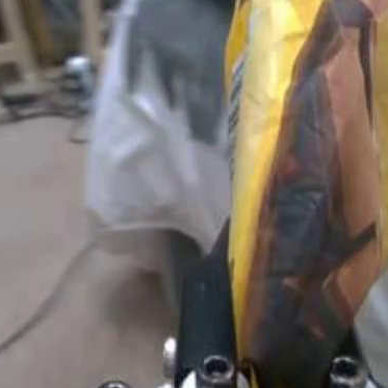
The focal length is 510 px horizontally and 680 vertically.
Q1. Estimate, in the real 3D scene, the distance from point <21, 108> to point <152, 8>. Tell me briefly.
A1. Around 64.3 inches, point to point.

Q2. Let me know the depth of point <1, 15>. Tell me briefly.
A2. Estimated at 94.8 inches.

Q3. dist point <102, 209> to point <28, 312>? Tell me briefly.
A3. That's roughly 13.9 inches.

Q4. camera to point <4, 259> distance pls
Tell me briefly.
A4. 52.3 inches from the camera.

Q5. Tell me how far it is between point <4, 259> and point <1, 15>. Tell me briefly.
A5. I get 53.7 inches.

Q6. How far back from the lens is point <28, 312>? Tell me briefly.
A6. The depth is 45.4 inches.

Q7. Estimate how far from the lens point <76, 294> is. Tell me briefly.
A7. Approximately 46.7 inches.

